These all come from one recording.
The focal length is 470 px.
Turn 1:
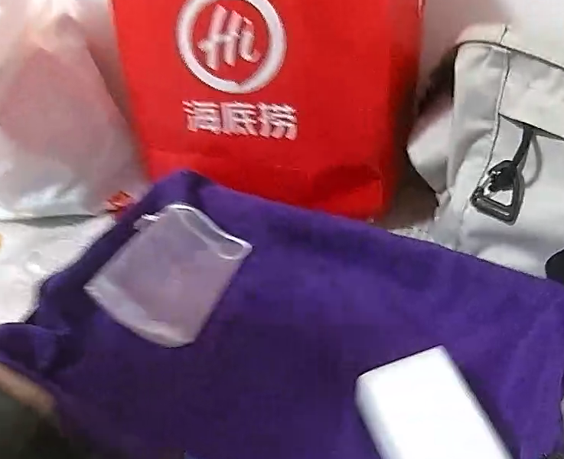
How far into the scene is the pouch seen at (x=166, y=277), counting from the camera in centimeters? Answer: 33.5 centimeters
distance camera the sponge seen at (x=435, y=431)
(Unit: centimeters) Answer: 19.9 centimeters
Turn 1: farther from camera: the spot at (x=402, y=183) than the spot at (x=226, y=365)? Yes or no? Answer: yes
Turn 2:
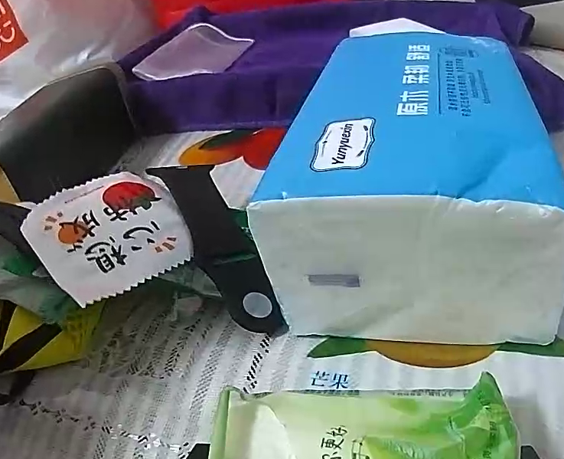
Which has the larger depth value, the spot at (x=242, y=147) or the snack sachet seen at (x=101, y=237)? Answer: the spot at (x=242, y=147)
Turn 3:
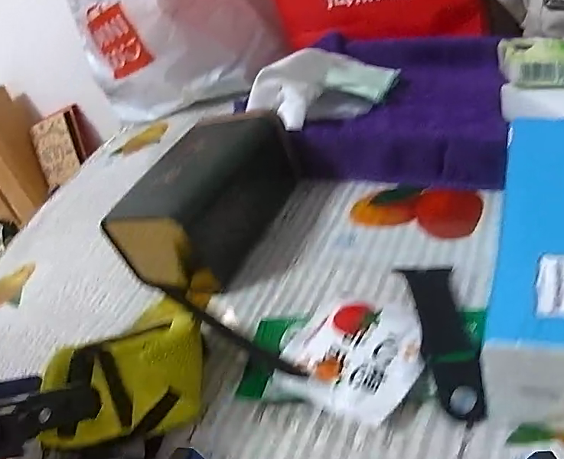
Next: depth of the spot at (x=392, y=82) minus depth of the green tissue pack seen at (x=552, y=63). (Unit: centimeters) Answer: 13.9 centimeters
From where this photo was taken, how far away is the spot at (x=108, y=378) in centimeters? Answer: 22.3 centimeters
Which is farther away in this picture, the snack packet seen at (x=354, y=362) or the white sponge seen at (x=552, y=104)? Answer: the white sponge
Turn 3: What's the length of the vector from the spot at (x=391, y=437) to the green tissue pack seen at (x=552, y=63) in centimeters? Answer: 27.7 centimeters
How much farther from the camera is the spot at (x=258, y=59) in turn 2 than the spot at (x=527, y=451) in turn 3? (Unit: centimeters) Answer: 26.5 centimeters
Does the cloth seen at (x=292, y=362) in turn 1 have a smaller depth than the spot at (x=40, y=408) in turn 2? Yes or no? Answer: no
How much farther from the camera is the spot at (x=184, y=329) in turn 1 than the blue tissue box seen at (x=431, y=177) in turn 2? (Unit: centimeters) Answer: 18.8 centimeters
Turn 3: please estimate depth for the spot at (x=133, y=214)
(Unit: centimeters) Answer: 27.5 centimeters
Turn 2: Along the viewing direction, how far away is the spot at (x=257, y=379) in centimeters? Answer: 14.4 centimeters
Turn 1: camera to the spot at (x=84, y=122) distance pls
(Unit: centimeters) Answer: 40.2 centimeters
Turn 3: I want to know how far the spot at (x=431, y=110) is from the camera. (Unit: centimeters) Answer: 37.5 centimeters
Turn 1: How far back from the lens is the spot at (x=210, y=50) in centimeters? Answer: 33.4 centimeters
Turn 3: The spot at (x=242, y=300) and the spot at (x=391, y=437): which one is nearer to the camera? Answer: the spot at (x=391, y=437)
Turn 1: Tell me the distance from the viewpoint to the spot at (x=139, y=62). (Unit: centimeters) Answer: 36.5 centimeters
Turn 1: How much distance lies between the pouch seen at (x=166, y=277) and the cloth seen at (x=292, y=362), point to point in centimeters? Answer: 11.6 centimeters
